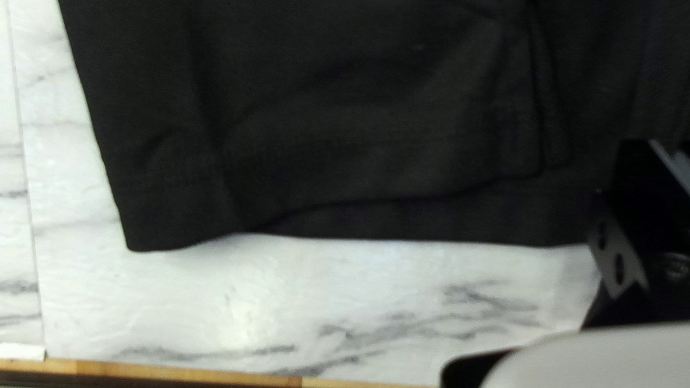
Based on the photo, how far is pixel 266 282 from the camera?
0.242 metres

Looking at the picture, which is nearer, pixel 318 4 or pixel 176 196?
pixel 318 4

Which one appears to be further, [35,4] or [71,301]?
[71,301]

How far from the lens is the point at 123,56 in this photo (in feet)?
0.624

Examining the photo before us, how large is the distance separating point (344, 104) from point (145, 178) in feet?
0.210

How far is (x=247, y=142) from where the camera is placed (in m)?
0.206

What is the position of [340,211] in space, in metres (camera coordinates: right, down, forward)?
(-0.001, 0.006, 0.220)

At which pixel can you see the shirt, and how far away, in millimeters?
[341, 69], 198 millimeters

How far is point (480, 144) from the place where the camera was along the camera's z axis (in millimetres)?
204

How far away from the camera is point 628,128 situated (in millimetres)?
206

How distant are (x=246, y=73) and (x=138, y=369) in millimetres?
134

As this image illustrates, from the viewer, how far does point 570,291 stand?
0.795ft

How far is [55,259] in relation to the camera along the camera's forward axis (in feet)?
0.781

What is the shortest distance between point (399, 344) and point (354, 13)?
0.421ft

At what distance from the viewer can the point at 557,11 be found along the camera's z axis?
0.628ft

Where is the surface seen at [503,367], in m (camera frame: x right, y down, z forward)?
(0.019, 0.020, 0.078)

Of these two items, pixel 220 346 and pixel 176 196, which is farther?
pixel 220 346

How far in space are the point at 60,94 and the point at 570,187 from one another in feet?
0.536
